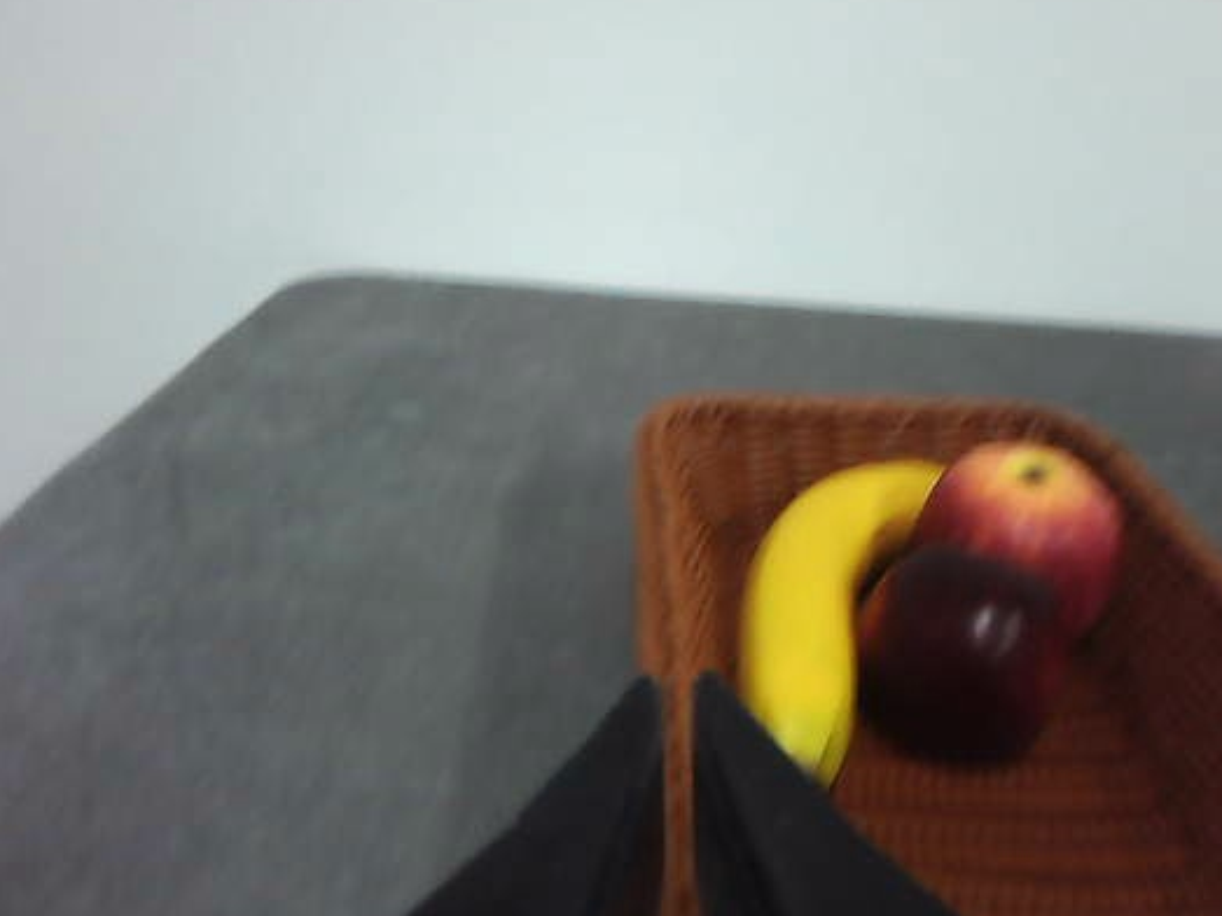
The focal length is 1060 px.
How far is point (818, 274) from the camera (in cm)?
72.1
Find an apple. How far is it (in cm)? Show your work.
Pixel: (1017, 503)
Opposite edges: (948, 466), (1115, 578)
Size in pixels = sqrt((1115 - 948)^2 + (578 - 466)^2) = 201 px
Real size: about 6.6 cm
Depth = focal length * real size / size in pixels = 1060 * 6.6 / 201 = 34.8 cm
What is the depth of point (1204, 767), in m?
0.315
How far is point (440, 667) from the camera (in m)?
0.372
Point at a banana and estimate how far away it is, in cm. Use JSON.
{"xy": [851, 519], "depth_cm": 38.3}
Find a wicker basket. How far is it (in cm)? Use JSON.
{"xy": [1199, 835], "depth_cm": 30.7}
